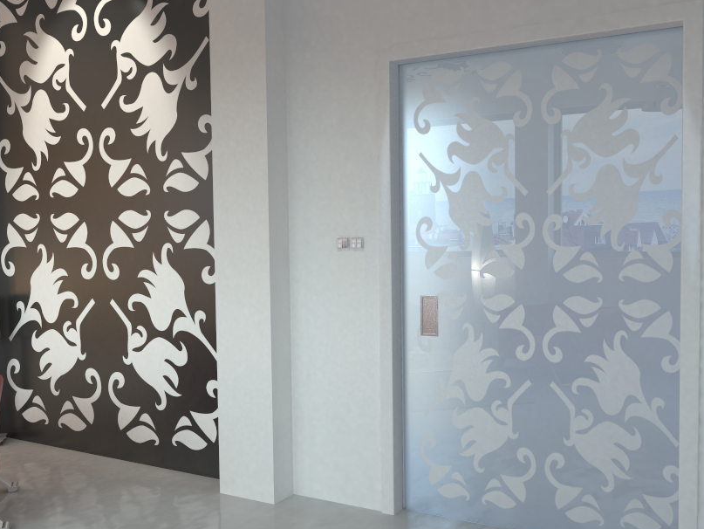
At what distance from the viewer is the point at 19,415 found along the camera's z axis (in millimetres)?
5853

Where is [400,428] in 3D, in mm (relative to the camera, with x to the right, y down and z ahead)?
(272, 915, 4326)

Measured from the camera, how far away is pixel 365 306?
4.31 meters

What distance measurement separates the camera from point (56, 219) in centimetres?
554

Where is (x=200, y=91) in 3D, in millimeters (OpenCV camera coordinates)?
(-951, -1084, 4828)

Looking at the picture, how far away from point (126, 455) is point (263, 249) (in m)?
1.98

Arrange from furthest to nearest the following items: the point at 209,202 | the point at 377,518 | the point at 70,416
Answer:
the point at 70,416 → the point at 209,202 → the point at 377,518

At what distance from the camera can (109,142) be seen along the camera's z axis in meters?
5.24

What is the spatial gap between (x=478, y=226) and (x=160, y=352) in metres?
2.32

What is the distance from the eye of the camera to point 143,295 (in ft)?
16.9

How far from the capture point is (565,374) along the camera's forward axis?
3.87 metres

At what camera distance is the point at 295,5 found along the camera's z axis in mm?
4450

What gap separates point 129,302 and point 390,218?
2065 millimetres

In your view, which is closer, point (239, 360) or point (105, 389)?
point (239, 360)

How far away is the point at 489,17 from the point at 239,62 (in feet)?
4.71

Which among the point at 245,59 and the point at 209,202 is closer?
the point at 245,59

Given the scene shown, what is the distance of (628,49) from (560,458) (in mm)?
2010

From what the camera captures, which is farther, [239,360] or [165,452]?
[165,452]

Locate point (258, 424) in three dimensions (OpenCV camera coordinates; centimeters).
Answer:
(-54, 93, 447)

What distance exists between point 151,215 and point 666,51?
321cm

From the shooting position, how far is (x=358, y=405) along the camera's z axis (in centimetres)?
437

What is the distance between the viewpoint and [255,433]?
4488mm

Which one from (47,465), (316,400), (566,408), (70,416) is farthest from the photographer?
(70,416)
